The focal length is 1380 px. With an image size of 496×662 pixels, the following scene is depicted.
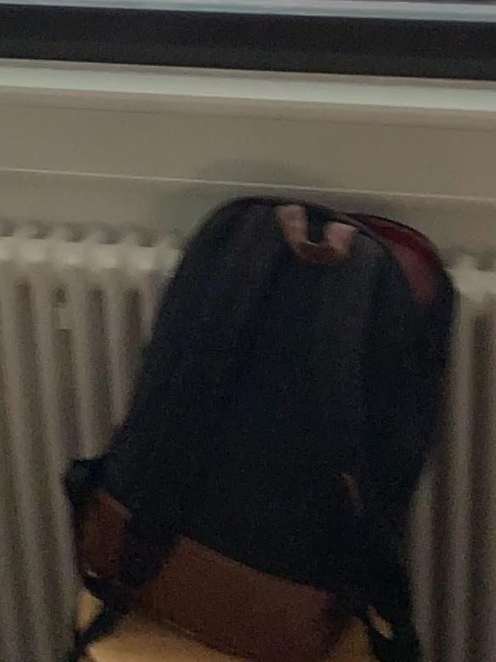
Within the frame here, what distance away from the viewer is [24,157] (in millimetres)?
1693

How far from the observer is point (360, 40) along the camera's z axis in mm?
1578

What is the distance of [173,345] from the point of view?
4.73 feet

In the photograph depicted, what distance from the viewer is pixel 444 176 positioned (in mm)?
1543

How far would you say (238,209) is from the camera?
1.46 meters

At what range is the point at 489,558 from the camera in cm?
179

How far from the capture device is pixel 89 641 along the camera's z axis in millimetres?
1532

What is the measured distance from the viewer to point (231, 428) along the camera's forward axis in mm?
1434

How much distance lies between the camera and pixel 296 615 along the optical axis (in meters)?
1.43
